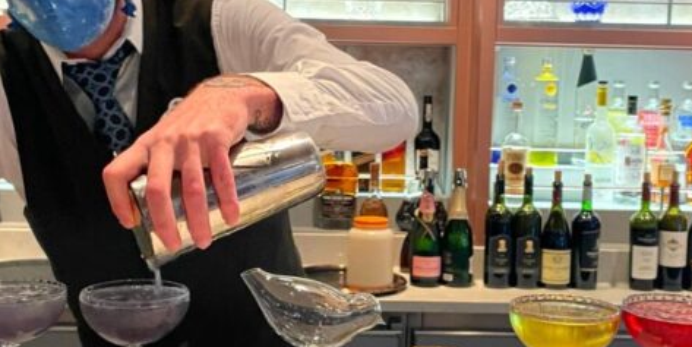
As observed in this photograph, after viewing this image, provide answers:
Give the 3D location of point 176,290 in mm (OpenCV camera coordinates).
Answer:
(-187, 129, 1114)

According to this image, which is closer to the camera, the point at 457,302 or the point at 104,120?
the point at 104,120

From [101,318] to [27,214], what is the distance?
56cm

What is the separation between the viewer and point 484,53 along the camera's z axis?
2923 mm

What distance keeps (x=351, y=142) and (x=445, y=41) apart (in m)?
1.81

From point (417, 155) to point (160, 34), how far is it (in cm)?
166

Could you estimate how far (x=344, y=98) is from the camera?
117 cm

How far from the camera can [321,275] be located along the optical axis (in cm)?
285

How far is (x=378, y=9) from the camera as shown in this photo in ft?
10.3

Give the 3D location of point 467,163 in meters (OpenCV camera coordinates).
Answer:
(0.36, -0.03, 2.98)

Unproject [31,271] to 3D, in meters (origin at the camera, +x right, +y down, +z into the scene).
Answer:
(-0.71, 0.22, 2.27)

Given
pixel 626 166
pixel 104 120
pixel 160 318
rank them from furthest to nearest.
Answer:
pixel 626 166, pixel 104 120, pixel 160 318

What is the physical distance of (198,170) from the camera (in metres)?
0.89

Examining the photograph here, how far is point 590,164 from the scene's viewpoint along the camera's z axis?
309cm

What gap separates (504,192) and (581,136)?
53 cm

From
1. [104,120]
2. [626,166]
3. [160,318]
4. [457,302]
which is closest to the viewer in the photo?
[160,318]

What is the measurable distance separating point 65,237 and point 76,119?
0.18 m

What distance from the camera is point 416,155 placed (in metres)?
3.15

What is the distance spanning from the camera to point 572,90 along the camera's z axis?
323cm

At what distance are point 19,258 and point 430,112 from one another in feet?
4.30

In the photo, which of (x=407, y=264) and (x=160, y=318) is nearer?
(x=160, y=318)

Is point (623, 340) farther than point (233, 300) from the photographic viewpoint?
Yes

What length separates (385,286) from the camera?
2.68 meters
